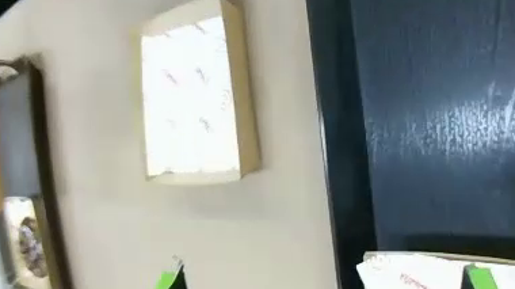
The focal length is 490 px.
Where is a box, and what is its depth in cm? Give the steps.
Location: (199, 136)
Edge pixels: (186, 4), (204, 183)
Size in pixels = √((204 − 186)² + (183 − 4)²) = 180 px
Physical size ≈ 15.0 cm
Distance = focal length × physical size / size in pixels = 490 × 15.0 / 180 = 40.8 cm
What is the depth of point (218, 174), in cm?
39.4
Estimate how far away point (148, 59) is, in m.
0.431
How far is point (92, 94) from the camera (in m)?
0.536
